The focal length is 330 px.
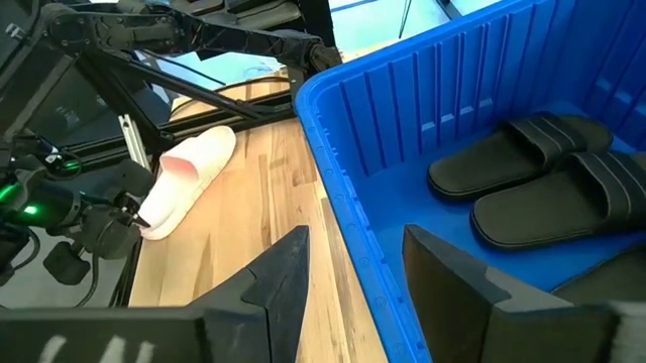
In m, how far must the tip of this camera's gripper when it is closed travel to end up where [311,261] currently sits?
0.381

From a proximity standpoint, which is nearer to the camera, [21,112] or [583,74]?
[21,112]

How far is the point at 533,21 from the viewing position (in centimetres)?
42.2

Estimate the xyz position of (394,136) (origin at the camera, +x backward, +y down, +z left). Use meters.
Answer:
(-0.482, -0.067, -0.095)

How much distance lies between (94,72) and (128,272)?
0.336 m

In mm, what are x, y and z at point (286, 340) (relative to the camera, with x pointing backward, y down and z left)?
(-73, 35, 10)

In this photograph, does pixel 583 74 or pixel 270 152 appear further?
pixel 270 152

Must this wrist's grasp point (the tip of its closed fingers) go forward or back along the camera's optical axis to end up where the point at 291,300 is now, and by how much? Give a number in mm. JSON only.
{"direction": "back", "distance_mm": 33}

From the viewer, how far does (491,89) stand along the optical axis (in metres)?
0.484

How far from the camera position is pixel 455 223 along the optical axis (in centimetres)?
44.2

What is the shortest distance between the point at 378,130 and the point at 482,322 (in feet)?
1.360

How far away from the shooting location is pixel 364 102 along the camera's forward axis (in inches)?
16.64

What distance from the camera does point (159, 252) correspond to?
536 millimetres

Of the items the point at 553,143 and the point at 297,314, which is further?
the point at 553,143

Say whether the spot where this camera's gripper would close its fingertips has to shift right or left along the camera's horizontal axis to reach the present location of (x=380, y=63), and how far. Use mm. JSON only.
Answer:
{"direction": "right", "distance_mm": 51}

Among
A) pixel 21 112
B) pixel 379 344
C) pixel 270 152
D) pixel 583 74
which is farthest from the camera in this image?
pixel 270 152

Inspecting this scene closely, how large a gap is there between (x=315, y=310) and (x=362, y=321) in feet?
0.209

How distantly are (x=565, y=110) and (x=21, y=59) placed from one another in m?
0.689

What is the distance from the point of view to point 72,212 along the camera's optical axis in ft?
1.248

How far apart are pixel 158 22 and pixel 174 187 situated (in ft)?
0.992

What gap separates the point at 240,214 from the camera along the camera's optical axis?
55.3 cm

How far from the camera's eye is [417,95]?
446 millimetres

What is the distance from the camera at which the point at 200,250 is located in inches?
20.63

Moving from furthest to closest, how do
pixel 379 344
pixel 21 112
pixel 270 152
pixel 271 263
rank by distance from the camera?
pixel 270 152, pixel 379 344, pixel 21 112, pixel 271 263

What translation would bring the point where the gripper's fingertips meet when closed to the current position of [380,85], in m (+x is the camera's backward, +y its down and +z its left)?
(-0.304, -0.141, -0.054)

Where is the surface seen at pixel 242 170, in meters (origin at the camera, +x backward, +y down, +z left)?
(-0.613, -0.021, 0.161)

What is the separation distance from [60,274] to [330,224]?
0.371 m
